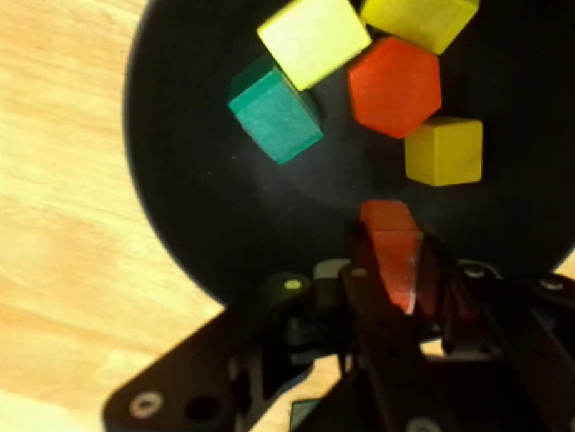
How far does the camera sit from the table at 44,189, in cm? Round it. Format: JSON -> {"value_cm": 25}
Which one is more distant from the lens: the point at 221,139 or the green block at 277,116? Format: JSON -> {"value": "point at 221,139"}
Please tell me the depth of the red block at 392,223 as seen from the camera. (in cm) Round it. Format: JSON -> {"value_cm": 16}
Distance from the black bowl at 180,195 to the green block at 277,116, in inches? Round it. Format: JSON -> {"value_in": 2}
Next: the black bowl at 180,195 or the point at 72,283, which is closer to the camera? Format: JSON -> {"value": "black bowl at 180,195"}
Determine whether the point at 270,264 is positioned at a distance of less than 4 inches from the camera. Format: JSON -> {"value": false}
